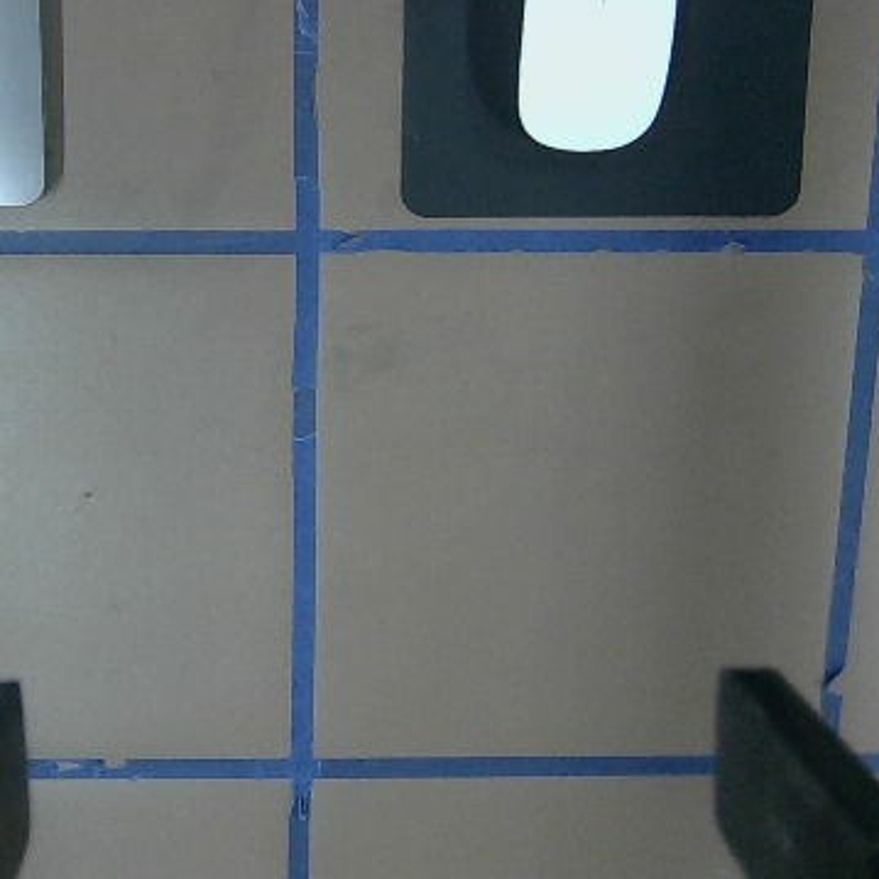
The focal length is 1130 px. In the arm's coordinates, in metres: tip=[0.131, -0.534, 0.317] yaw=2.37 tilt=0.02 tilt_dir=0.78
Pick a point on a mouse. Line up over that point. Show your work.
Mouse: pixel (598, 28)
Going straight down, the gripper lands at: (311, 343)
Error right in the picture ≈ 0.111 m
Error up in the picture ≈ 0.125 m
Picture right, in the arm's axes = (cos(yaw), sin(yaw)) = (cos(2.37), sin(2.37)) = (-0.717, 0.697)
Picture up, in the arm's axes = (-sin(yaw), cos(yaw)) = (-0.697, -0.717)
Move = error right * picture right + error up * picture up = 0.111 * (-0.717, 0.697) + 0.125 * (-0.697, -0.717) = (-0.167, -0.012) m
Target = tip + move = (0.131, -0.534) + (-0.167, -0.012) = (-0.036, -0.546) m
Distance to move = sqrt((-0.167)^2 + (-0.012)^2) = 0.167 m
Lined up before the move (within 0.02 m)? 0.167 >= 0.02, so no
